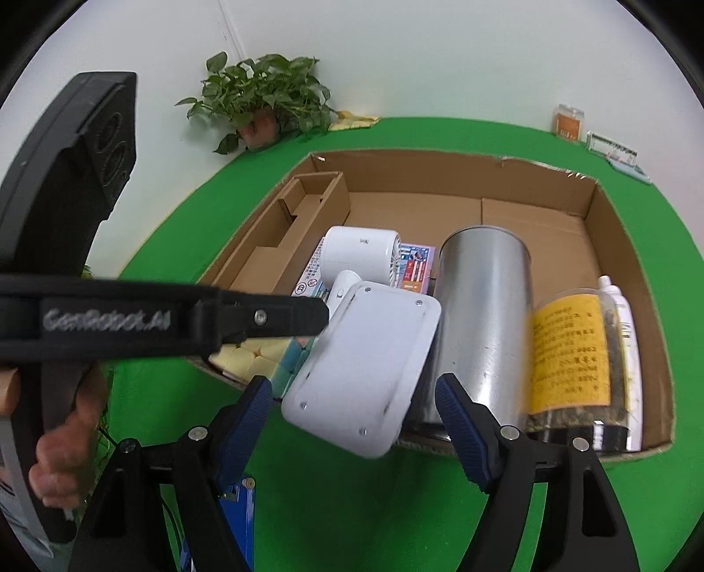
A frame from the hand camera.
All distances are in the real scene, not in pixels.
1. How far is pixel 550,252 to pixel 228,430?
approx. 347 mm
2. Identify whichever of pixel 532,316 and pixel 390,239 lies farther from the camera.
pixel 390,239
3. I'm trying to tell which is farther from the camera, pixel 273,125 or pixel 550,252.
pixel 273,125
